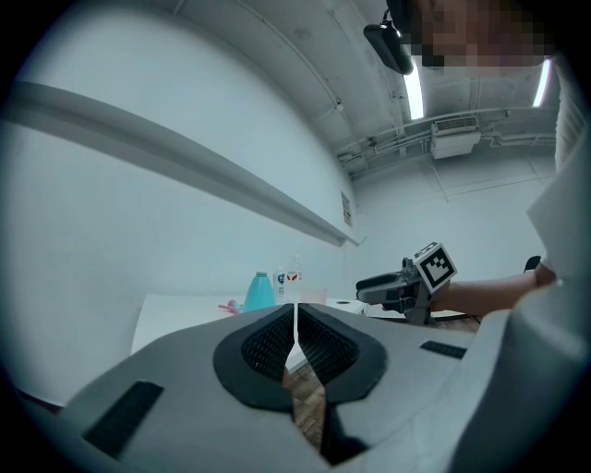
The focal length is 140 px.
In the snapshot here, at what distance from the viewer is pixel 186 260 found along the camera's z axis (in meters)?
0.58

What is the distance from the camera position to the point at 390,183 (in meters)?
2.34

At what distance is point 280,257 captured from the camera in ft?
3.54

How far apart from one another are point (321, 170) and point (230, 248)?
1410mm

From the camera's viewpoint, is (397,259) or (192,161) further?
(397,259)

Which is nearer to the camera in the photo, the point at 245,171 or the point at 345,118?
the point at 245,171

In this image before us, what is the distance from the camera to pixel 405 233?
2.04 m

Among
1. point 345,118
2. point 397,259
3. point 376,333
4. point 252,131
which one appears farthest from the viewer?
point 397,259

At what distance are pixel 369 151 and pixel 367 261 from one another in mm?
1984

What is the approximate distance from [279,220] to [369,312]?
2.29m

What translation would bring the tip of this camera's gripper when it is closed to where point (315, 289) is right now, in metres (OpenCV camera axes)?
(0.049, 0.106, 0.289)

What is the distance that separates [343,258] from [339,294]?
0.54m

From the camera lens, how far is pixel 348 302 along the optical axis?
1.992 feet

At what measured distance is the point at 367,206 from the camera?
254.3 cm

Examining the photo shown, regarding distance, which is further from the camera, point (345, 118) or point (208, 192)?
point (345, 118)

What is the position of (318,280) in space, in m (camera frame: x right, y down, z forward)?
(0.235, 0.475, 1.453)

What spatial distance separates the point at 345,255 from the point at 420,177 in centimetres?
210.9

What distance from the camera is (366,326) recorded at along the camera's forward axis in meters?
0.07

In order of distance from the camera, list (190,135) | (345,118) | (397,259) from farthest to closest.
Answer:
(397,259) > (345,118) > (190,135)

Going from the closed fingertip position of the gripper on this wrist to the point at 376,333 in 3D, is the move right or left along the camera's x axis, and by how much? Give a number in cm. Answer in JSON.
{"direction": "right", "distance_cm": 3.5}

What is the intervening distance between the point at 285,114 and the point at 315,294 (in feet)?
5.53

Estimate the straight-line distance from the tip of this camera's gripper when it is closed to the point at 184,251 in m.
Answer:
0.72

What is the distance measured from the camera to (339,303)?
60.1cm

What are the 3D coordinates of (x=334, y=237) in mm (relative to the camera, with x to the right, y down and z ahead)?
(540, 22, 1917)

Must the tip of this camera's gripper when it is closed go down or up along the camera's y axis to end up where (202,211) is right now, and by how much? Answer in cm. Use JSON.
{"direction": "up", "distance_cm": 19.1}

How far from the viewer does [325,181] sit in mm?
1639

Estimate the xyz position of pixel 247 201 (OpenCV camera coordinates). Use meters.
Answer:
(-0.330, -0.236, 0.910)
